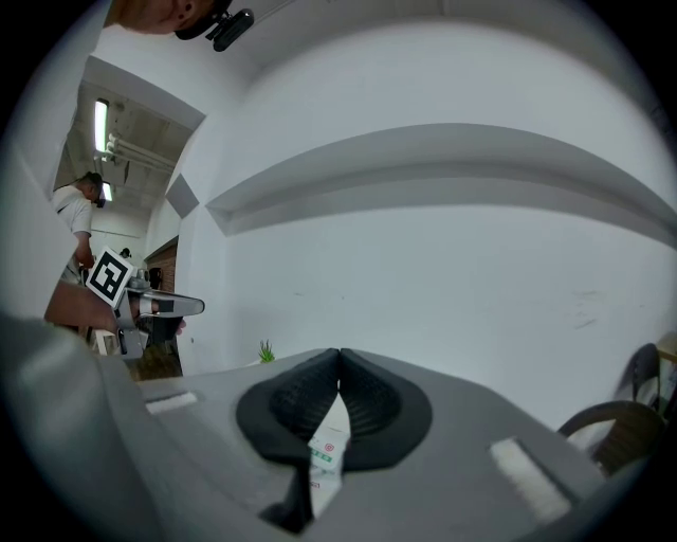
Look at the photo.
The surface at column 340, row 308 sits fifty-two centimetres from the camera.
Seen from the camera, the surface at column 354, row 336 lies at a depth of forty-nine centimetres.
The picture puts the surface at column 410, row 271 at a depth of forty-four centimetres.
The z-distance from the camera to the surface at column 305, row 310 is fifty-eight centimetres.
